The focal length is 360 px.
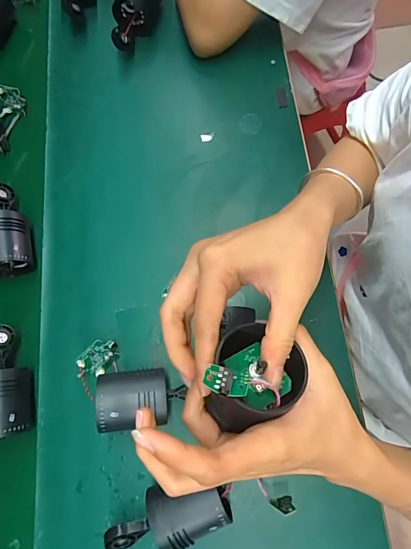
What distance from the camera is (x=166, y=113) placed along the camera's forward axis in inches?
19.51

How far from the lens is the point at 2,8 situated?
551mm

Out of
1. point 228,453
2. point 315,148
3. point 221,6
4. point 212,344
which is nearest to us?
point 228,453

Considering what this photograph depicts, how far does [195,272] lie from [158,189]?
272 mm

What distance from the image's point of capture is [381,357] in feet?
1.089

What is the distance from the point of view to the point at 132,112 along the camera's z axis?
0.504m

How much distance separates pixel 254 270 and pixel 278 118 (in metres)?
0.351

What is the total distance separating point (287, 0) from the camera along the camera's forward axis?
0.448m

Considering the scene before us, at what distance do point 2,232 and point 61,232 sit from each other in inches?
2.57

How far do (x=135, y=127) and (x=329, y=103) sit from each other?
0.458m

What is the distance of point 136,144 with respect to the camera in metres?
0.489

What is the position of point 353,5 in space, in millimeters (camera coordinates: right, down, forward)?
(245, -445, 576)

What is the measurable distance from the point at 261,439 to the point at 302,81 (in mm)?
697

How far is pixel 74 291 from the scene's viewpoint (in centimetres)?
42.8

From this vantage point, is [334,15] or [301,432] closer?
[301,432]

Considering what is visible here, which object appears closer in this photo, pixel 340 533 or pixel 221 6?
pixel 340 533

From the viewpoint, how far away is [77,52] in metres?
0.543

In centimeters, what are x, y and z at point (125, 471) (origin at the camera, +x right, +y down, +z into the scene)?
(-8.3, 20.5, 37.6)

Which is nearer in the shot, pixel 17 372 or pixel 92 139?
pixel 17 372

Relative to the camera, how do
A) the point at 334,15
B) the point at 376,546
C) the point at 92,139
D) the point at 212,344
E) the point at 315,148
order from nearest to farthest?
the point at 212,344 → the point at 376,546 → the point at 92,139 → the point at 334,15 → the point at 315,148

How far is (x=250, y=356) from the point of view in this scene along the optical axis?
0.228m

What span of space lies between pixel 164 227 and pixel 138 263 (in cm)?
5.6

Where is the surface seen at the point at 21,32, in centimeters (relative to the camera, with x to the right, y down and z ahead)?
(-29.7, -39.2, 57.4)
